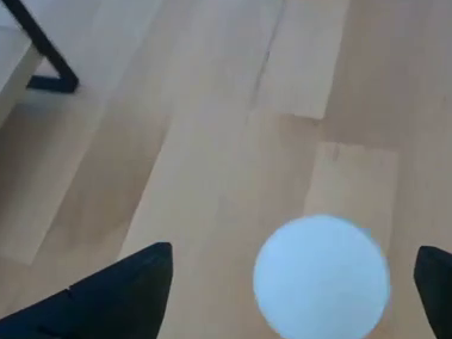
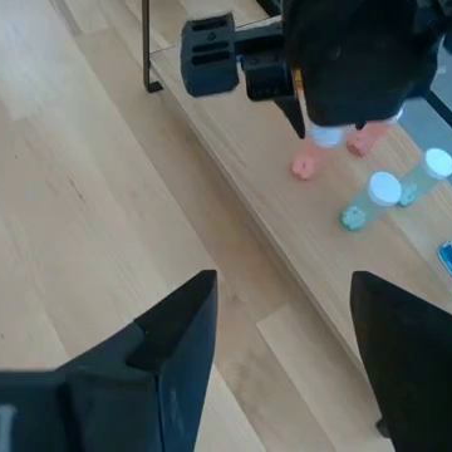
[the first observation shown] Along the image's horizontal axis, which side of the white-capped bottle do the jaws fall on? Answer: left
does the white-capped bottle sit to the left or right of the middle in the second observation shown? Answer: right
